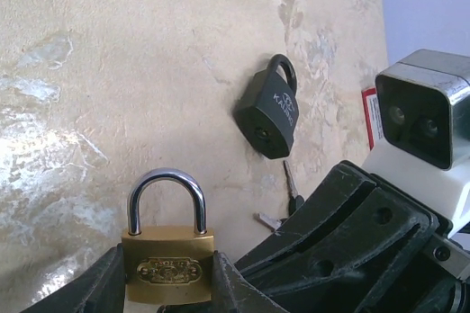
Scanning this photo from top to bottom, which of the black padlock seen at [266, 111] or the small brass padlock seen at [168, 259] do you reach last?
A. the small brass padlock
B. the black padlock
A.

After rotating this photo by 180 degrees, is the small brass padlock seen at [168, 259] to the left or right of the black padlock seen at [266, 111]?
A. left
B. right
B.

Zoomed in at the bottom of this image and scrolling up, which of the small brass padlock seen at [168, 259] or the black padlock seen at [266, 111] comes into view first?
A. the small brass padlock
B. the black padlock
A.

Suppose a lens blur is added that grows stronger with distance from the camera. Which of the small brass padlock seen at [168, 259] or the black padlock seen at [266, 111] would be more blurred?
A. the small brass padlock
B. the black padlock
B.

If crop_x is updated from the small brass padlock seen at [168, 259]'s center x to the black padlock seen at [266, 111]'s center x, does the crop move toward the right or left?
A. left
B. right
B.

